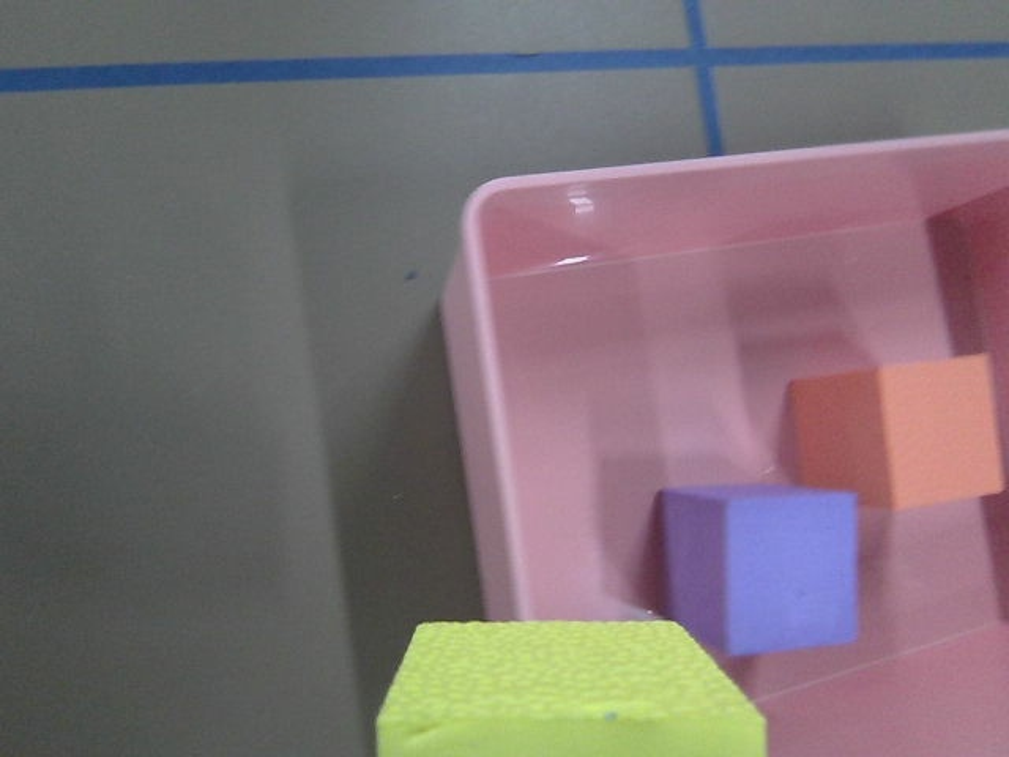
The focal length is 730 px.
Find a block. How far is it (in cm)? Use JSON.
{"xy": [547, 686], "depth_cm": 10.4}
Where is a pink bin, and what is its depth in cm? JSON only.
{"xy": [636, 311], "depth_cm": 36.7}
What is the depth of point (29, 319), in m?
0.30
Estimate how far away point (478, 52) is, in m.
0.36
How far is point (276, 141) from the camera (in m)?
0.33
